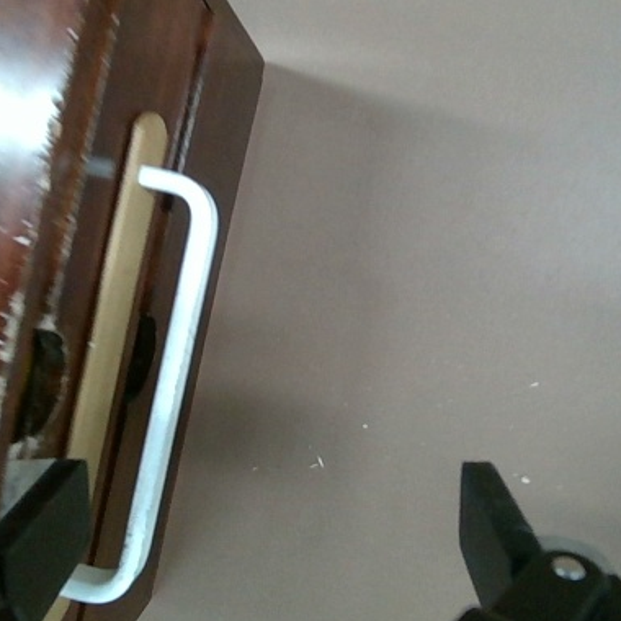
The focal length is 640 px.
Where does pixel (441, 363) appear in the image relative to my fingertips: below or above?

above

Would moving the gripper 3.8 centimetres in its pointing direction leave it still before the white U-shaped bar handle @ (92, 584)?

yes

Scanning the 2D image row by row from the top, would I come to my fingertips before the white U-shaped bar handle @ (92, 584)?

yes

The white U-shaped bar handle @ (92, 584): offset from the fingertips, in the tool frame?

left by 7.2 centimetres, down by 6.6 centimetres and forward by 6.4 centimetres

